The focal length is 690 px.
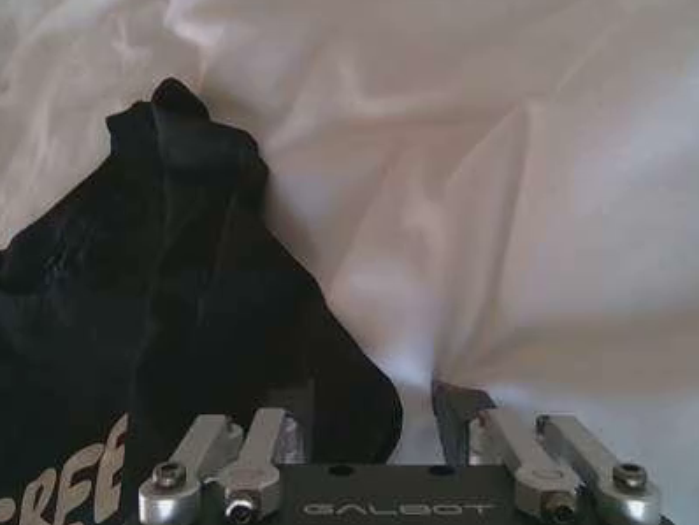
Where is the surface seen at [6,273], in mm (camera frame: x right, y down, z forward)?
(-234, 7, 464)

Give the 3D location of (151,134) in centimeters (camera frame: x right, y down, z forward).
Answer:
(-11.9, -7.8, 41.2)

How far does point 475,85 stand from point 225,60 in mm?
196

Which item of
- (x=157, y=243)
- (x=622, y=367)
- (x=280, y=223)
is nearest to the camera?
(x=622, y=367)

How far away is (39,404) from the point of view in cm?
39.0

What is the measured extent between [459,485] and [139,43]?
46.5 cm

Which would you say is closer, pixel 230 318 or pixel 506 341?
pixel 506 341

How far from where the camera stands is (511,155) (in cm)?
21.7

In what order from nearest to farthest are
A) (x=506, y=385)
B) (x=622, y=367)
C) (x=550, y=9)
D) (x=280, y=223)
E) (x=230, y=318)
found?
(x=622, y=367) < (x=506, y=385) < (x=550, y=9) < (x=230, y=318) < (x=280, y=223)

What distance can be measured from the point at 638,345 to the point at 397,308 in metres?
0.082

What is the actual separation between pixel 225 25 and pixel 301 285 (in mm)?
220

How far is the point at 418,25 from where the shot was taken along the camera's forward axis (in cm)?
29.5

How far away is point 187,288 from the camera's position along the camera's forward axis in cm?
31.1

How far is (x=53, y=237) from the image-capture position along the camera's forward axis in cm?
44.2

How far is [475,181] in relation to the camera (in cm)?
22.4

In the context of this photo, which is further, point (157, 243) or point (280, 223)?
point (157, 243)

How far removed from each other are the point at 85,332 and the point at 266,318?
16.7 cm

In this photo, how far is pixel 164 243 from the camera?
34.5 cm

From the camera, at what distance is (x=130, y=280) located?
37.6 cm

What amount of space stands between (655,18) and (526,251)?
0.077 m

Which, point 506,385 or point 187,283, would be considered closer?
point 506,385

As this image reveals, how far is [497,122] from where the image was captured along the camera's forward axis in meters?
0.232

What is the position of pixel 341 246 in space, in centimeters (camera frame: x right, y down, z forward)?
(-0.3, -0.6, 27.4)
